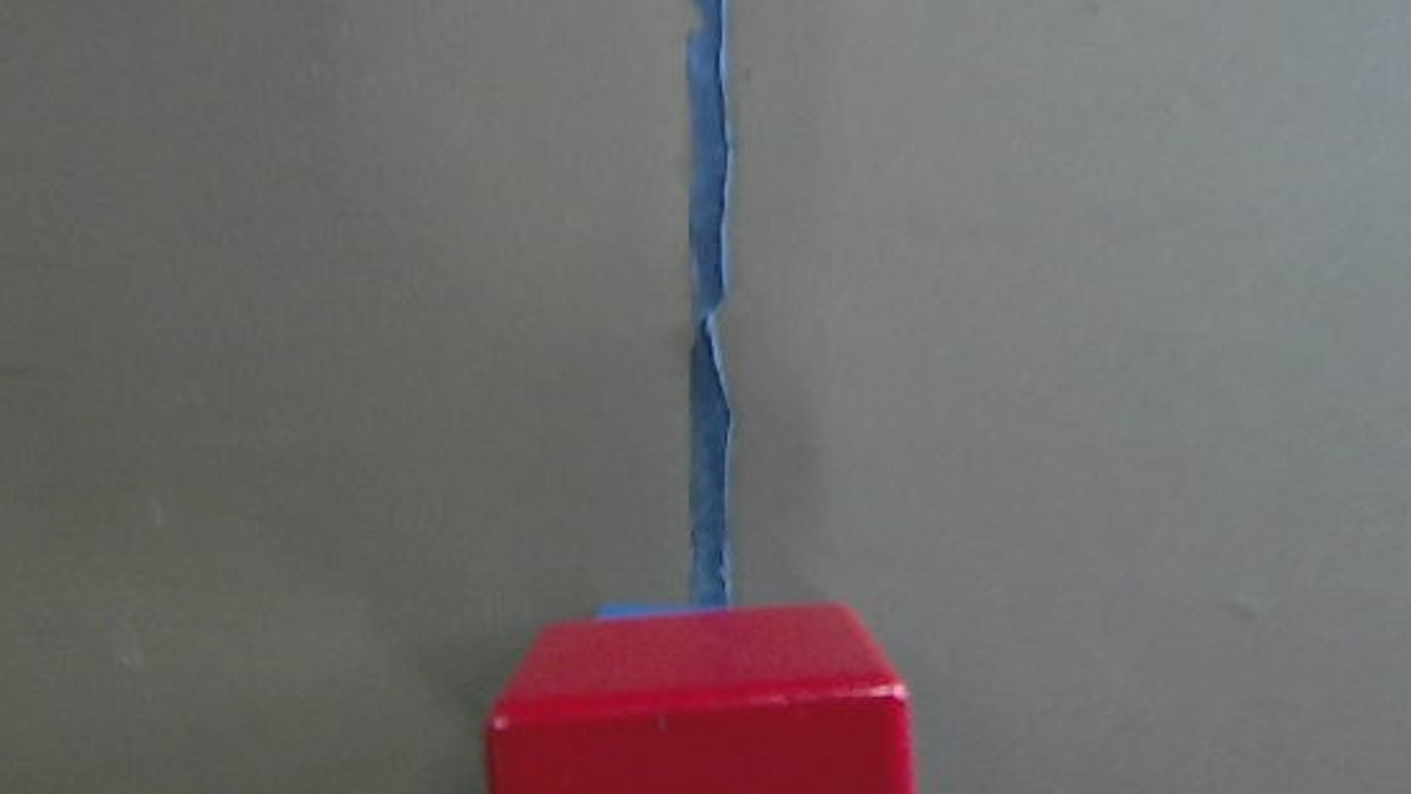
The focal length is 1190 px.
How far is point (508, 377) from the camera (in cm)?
23.9
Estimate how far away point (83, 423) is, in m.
0.237
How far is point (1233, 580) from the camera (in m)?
0.240
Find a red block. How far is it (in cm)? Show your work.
Position in the image: (728, 744)
Edge pixels: (490, 741), (910, 741)
Size in pixels = 910 - 490 = 420 px
True size ≈ 5.1 cm
Distance from the camera = focal length × true size / size in pixels = 1190 × 5.1 / 420 = 14.4 cm
